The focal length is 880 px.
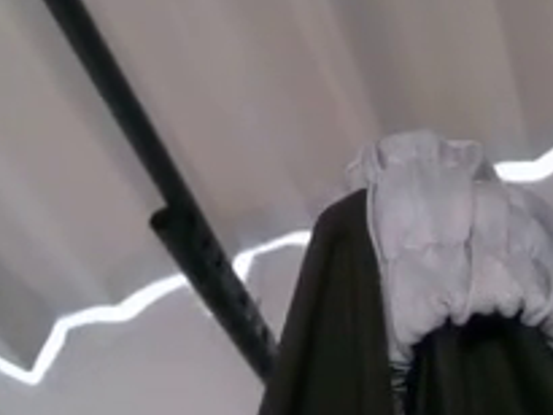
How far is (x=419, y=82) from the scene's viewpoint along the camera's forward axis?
144.7 centimetres

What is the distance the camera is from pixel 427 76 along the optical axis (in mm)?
1449

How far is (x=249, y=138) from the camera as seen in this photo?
58.10 inches

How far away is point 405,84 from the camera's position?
1.440 m

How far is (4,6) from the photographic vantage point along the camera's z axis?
1.242 metres

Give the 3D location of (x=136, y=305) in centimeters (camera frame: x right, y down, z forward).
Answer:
(-26.3, 18.9, 168.1)

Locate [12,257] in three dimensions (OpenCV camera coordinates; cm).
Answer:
(-46.6, 8.9, 157.4)

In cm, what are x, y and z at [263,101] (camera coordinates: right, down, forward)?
(-1.8, -17.2, 142.5)

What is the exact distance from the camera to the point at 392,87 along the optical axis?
142.6 cm

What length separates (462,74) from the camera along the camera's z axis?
1.451 metres

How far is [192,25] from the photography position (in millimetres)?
1327

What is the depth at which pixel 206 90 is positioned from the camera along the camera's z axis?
4.611 feet
